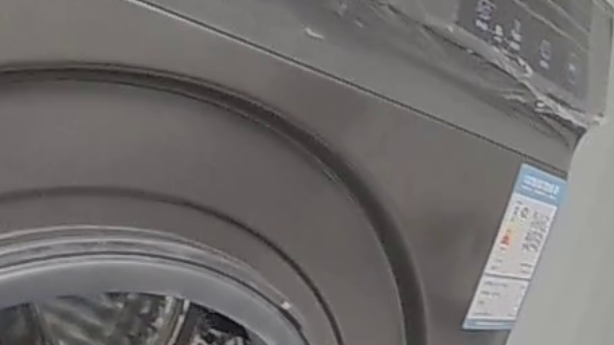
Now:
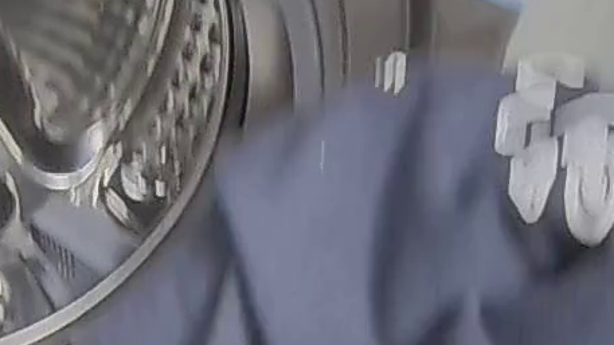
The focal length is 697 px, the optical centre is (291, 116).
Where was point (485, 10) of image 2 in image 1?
[476, 339]
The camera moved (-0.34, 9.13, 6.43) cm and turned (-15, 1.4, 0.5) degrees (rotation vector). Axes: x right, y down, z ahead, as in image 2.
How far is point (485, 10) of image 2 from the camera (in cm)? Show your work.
In image 1: (476, 339)
Lens distortion: too large to triangulate
Depth by eye ≈ 40.0 cm
